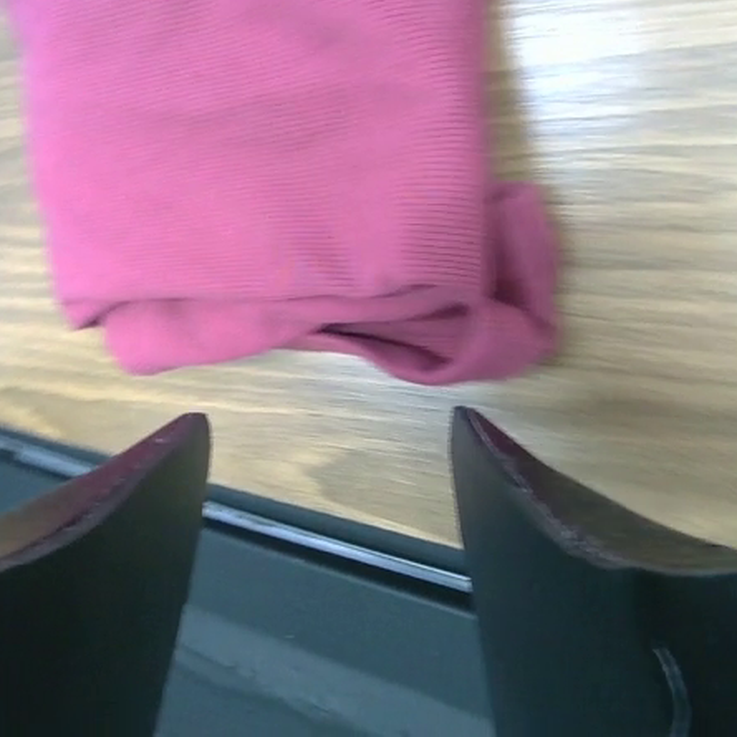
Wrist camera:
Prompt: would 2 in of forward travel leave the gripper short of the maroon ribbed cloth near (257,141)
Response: yes

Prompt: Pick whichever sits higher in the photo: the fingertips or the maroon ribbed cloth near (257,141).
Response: the maroon ribbed cloth near (257,141)

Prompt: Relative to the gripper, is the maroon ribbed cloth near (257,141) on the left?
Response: yes

